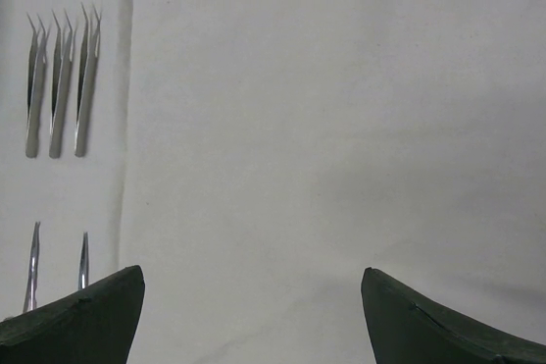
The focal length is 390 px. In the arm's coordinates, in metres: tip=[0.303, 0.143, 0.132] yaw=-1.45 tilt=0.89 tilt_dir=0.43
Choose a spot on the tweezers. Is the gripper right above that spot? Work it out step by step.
Tweezers: pixel (39, 35)
Going straight down, the gripper lands at: (322, 249)
Gap right in the picture: about -0.245 m
Gap up in the picture: about 0.179 m
Picture right, in the arm's axes = (cos(yaw), sin(yaw)) = (cos(-1.45), sin(-1.45)) = (0.121, -0.993)
Picture up, in the arm's axes = (-sin(yaw), cos(yaw)) = (0.993, 0.121)
Move = gap right * picture right + gap up * picture up = -0.245 * (0.121, -0.993) + 0.179 * (0.993, 0.121) = (0.148, 0.265) m
New position = tip + move = (0.303, 0.143) + (0.148, 0.265) = (0.451, 0.408) m
Distance to move = sqrt(0.148^2 + 0.265^2) = 0.304 m
Lined up (within 0.02 m)? 0.304 >= 0.02, so no
